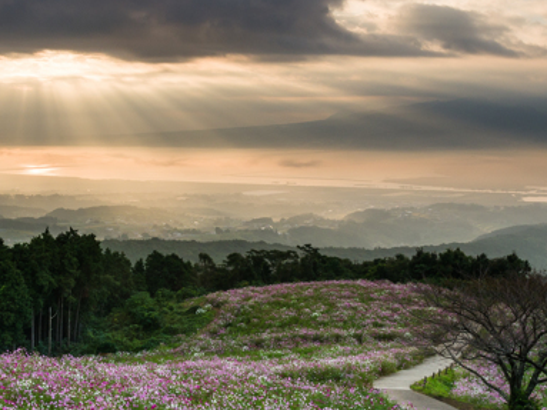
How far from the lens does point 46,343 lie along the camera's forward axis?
61783 mm

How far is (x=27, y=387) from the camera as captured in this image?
63.7 ft

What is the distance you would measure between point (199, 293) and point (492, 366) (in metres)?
41.0

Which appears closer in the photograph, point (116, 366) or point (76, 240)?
point (116, 366)

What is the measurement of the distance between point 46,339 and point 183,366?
34.9m

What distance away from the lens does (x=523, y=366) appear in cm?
2990

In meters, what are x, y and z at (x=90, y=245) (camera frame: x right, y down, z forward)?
(-16.99, 3.68, 66.18)

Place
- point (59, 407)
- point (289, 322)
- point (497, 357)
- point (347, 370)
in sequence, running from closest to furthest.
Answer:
point (59, 407), point (497, 357), point (347, 370), point (289, 322)

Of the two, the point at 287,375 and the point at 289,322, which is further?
the point at 289,322

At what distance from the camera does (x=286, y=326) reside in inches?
2181

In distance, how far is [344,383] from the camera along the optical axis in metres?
32.9

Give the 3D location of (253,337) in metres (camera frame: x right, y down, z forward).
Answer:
(-1.58, 9.19, 51.68)

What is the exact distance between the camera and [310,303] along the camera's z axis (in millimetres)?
61416

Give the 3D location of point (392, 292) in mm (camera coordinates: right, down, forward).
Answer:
(10207, 7564, 66010)

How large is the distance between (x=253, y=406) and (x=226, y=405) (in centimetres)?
116

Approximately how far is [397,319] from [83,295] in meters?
28.5

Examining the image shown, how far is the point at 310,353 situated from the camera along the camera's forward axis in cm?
4531

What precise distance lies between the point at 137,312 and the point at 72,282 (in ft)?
20.7

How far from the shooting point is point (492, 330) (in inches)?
1114

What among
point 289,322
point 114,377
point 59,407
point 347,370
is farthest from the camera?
point 289,322

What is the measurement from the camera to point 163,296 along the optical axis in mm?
70528

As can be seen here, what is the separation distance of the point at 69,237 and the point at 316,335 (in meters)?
25.1

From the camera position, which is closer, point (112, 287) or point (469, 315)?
point (469, 315)
